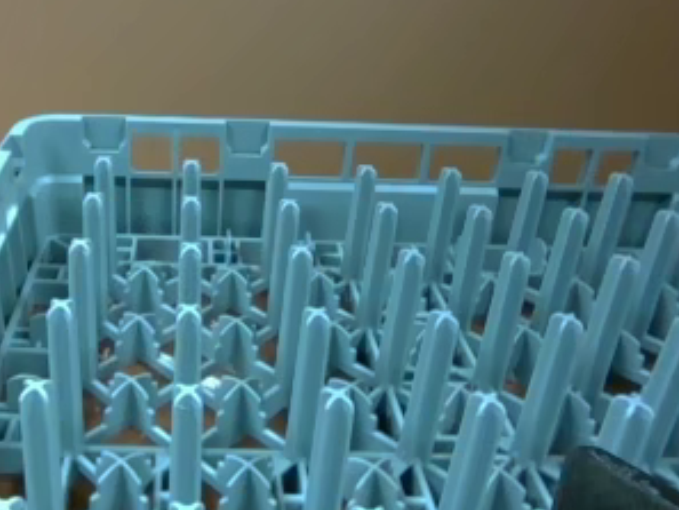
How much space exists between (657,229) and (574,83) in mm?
173

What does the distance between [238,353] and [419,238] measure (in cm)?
19.0

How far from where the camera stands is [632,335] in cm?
48.1

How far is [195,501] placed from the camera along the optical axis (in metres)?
0.308

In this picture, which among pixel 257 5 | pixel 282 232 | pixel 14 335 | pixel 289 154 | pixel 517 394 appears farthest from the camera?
pixel 257 5

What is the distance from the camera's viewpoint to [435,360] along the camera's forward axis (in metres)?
0.343

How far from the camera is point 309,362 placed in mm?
333

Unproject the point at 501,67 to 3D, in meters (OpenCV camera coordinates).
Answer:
(0.125, -0.149, 0.611)

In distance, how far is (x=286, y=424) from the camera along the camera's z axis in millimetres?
376

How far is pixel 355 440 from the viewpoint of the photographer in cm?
36.7

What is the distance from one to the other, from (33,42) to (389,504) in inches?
16.81

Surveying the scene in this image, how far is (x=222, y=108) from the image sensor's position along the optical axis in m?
0.588

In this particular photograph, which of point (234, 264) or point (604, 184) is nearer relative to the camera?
point (234, 264)

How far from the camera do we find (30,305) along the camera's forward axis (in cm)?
41.7

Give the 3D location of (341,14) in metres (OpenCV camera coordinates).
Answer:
(0.001, -0.185, 0.569)

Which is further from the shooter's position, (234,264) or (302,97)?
(302,97)

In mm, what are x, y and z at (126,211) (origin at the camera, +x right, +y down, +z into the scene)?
(-144, -29, 488)

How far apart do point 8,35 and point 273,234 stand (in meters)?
0.266

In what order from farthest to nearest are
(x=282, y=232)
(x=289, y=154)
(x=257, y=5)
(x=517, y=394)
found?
(x=257, y=5)
(x=289, y=154)
(x=282, y=232)
(x=517, y=394)

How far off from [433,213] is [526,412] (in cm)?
18.5

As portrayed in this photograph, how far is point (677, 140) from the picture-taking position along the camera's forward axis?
1.777 feet

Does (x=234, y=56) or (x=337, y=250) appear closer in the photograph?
(x=337, y=250)

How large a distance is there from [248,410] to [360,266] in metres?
0.163
